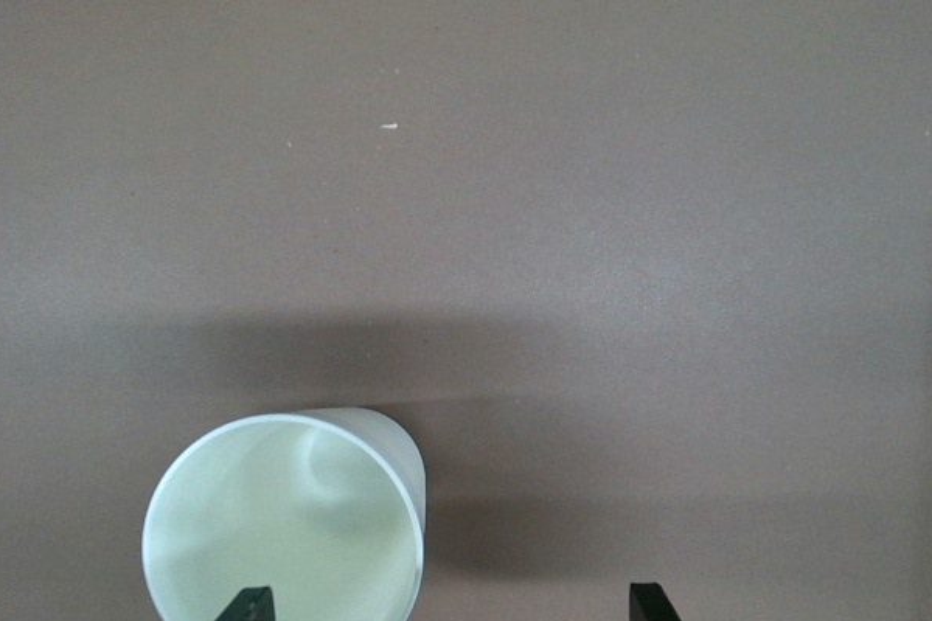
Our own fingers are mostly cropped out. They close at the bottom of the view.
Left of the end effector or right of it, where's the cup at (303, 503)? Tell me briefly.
Left!
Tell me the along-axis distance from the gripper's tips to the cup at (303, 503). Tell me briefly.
Approx. 7.4 cm.
